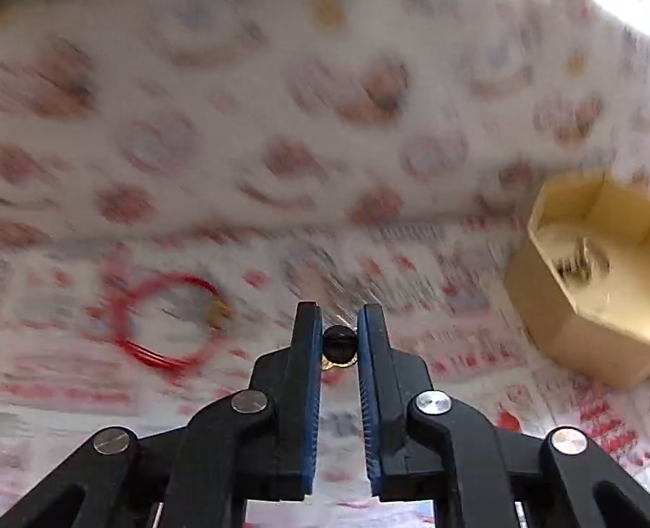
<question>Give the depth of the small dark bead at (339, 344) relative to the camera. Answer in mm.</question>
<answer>119</answer>
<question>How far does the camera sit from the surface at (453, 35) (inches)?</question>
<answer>6.3</answer>
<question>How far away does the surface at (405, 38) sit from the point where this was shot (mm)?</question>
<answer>158</answer>
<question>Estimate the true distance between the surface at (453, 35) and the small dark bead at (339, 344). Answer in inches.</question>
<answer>5.2</answer>
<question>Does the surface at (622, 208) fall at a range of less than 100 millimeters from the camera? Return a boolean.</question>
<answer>False</answer>
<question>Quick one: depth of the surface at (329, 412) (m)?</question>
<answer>0.180</answer>
